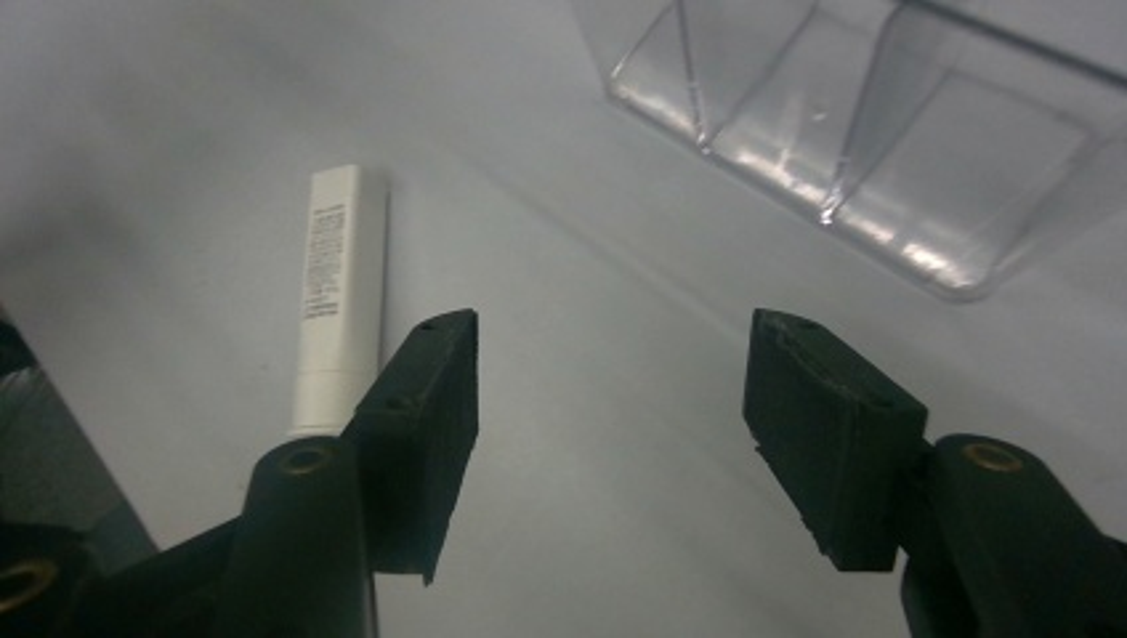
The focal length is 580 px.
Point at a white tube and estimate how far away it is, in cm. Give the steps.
Location: (341, 299)
Edges: (304, 298), (381, 305)
Span in the image = sqrt((381 - 304)**2 + (305 - 298)**2) = 77 px
Real span ~ 2.5 cm
Distance from the camera = focal length * real span / span in the image = 580 * 2.5 / 77 = 18.8 cm
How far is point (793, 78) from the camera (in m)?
0.178
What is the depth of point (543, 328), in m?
0.182
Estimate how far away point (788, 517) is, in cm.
14.7
